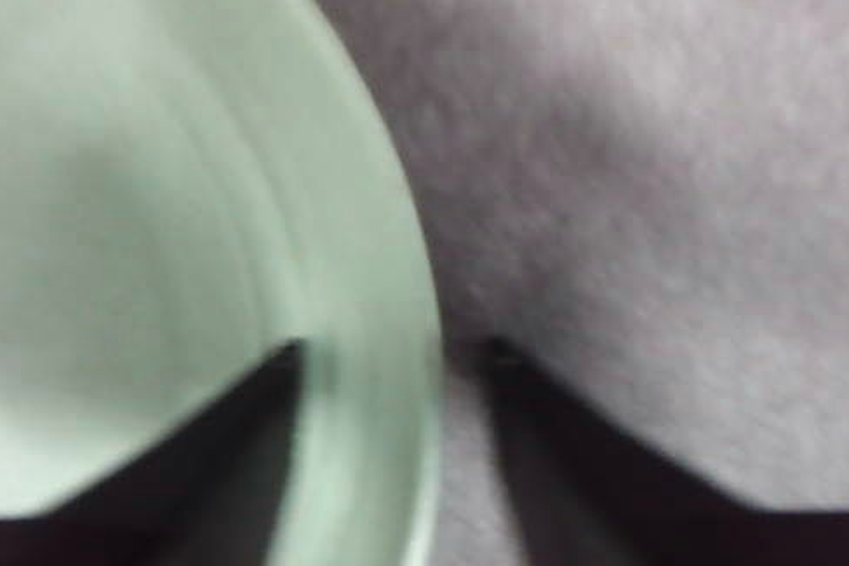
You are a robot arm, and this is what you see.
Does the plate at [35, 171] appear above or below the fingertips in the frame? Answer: In the frame, the plate at [35, 171] is above the fingertips.
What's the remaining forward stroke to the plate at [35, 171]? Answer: 2.0 cm or so.
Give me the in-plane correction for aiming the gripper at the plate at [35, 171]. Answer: 6.4 cm left and 2.7 cm up should do it.
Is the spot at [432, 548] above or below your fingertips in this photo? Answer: In the photo, the spot at [432, 548] is below the fingertips.
